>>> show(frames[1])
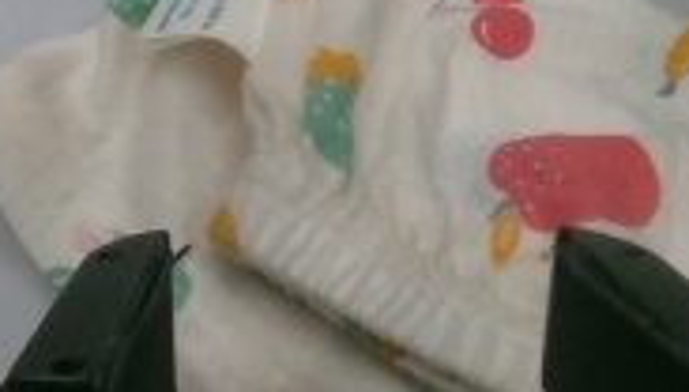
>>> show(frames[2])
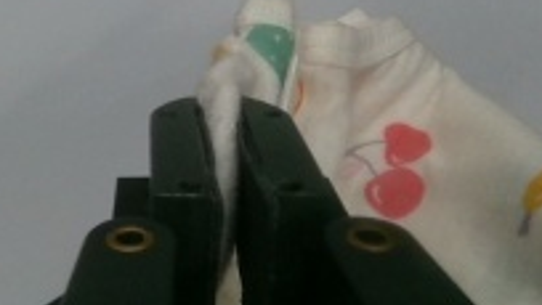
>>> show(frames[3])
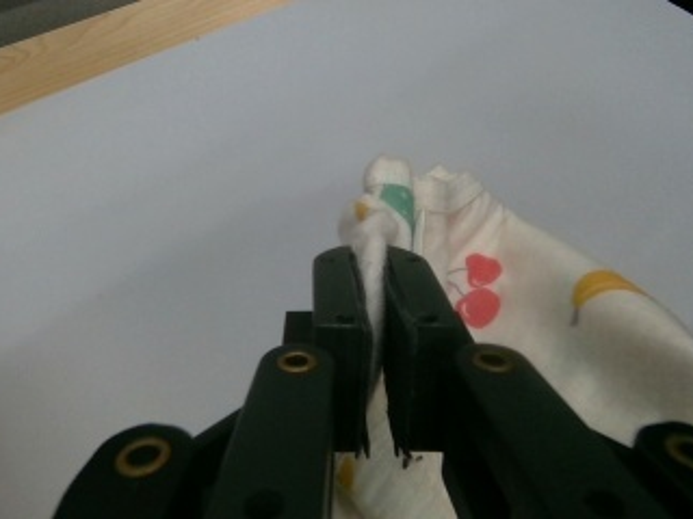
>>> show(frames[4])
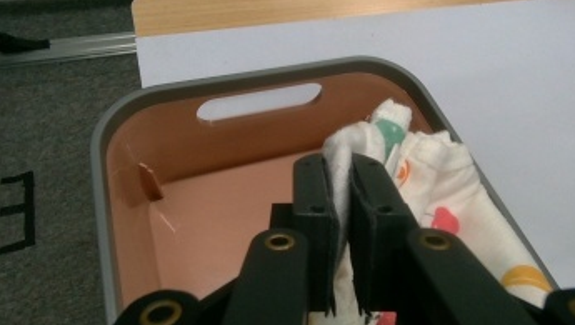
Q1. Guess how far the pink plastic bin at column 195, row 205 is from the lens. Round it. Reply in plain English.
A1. It's about 26 centimetres away.

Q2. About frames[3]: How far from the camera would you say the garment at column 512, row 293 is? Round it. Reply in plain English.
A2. I'd say 14 centimetres.

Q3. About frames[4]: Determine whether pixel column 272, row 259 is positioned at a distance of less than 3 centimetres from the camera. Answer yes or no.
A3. no

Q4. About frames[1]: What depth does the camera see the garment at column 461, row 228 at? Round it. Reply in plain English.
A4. The depth is 16 centimetres.

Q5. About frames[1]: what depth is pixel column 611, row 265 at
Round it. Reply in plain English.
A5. It's roughly 9 centimetres from the lens.

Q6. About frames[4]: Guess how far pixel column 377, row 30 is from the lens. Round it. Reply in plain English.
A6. I'd estimate 39 centimetres.

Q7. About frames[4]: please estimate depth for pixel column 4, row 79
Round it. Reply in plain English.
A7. It's 105 centimetres away.

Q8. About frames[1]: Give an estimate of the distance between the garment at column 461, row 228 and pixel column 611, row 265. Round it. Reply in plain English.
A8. Just about 7 centimetres.

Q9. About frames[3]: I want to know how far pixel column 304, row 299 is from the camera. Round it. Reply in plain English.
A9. Around 25 centimetres.

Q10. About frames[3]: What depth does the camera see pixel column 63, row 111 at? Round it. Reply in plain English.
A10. Depth: 30 centimetres.

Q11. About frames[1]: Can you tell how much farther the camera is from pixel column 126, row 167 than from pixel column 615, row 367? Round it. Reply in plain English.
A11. I'd say 9 centimetres.

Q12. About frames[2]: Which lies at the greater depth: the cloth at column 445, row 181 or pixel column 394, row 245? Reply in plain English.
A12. The cloth at column 445, row 181, by depth.

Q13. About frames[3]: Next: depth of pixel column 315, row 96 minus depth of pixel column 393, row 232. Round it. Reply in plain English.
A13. 23 centimetres behind.

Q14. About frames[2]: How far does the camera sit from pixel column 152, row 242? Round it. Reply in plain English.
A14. Roughly 7 centimetres from the viewpoint.

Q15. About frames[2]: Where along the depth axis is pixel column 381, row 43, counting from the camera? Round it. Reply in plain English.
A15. Pixel column 381, row 43 sits about 15 centimetres away.

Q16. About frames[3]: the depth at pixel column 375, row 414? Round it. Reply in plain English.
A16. 9 centimetres from the camera.

